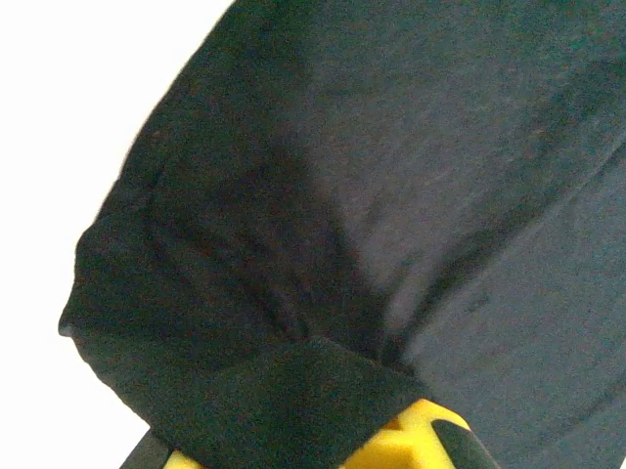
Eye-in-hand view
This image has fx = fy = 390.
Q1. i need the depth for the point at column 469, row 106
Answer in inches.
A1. ~8.8 inches

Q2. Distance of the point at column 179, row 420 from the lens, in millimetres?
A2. ~62 millimetres

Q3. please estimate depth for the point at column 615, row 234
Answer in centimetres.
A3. ~34.7 centimetres

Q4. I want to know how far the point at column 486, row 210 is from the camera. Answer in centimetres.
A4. ~25.0 centimetres

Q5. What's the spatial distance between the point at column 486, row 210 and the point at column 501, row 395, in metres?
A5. ~0.163 metres

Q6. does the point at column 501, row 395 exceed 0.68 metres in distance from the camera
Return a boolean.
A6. false

